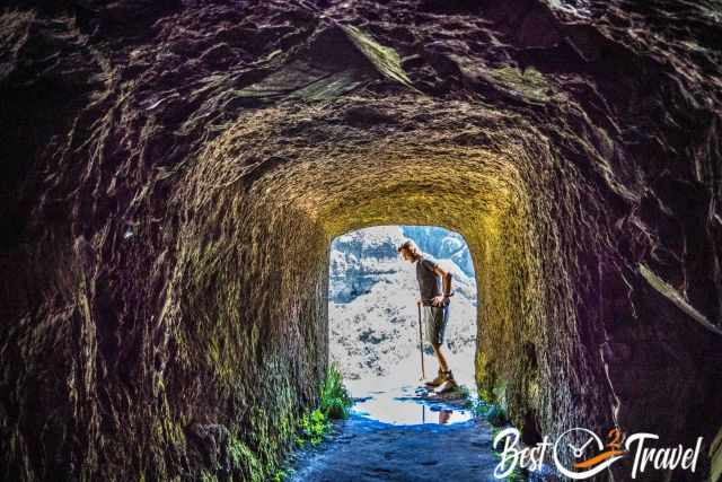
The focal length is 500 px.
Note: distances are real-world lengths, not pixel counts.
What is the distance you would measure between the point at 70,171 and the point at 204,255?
4.50 feet

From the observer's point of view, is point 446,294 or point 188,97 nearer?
point 188,97

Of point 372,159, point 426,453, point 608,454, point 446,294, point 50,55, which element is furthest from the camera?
point 446,294

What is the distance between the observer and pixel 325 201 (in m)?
5.70

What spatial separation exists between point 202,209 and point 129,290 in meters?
0.82

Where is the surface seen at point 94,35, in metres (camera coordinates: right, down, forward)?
(-0.85, -0.66, 1.60)

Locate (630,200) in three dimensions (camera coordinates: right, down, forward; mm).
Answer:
(1175, -177, 2184)

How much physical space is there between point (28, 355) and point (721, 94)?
236cm

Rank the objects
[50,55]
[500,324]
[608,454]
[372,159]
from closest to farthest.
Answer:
[50,55], [608,454], [372,159], [500,324]

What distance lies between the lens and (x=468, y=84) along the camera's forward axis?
245 cm

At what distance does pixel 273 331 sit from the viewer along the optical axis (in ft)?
15.6

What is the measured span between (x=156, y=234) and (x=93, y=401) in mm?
843

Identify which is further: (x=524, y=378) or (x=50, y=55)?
(x=524, y=378)

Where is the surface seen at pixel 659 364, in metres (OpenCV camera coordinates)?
(1.33, 0.55, 2.23)

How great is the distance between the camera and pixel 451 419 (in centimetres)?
697

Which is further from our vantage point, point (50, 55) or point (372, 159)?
point (372, 159)

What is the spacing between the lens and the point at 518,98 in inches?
97.1

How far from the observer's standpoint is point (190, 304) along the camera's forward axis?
302cm

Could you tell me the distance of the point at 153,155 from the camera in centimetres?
232

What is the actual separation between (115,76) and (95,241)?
65cm

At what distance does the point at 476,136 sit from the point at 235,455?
109 inches

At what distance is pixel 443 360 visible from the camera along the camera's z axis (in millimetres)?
8766

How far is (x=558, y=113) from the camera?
239 centimetres
